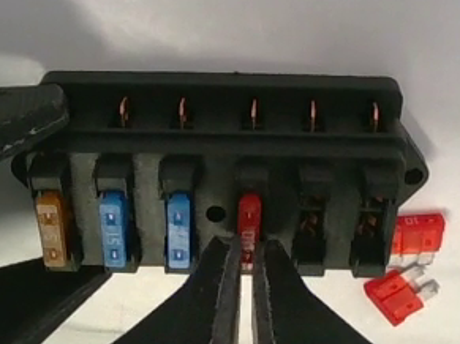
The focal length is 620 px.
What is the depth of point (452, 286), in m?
0.202
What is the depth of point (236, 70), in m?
0.163
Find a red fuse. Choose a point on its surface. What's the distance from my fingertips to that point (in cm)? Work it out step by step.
Where the fingertips would meet: at (233, 251), depth ≈ 14.9 cm
Red fuse: at (395, 297), depth ≈ 19.9 cm
Ahead = object depth - fingertip depth = 19.9 - 14.9 = 5.0 cm
Right of the fingertips ≈ 5.0 cm
Down from the fingertips ≈ 2.1 cm
Distance = √(ahead² + right² + down²) = √(5.0² + 5.0² + 2.1²) = 7.4 cm
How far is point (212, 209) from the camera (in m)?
0.156
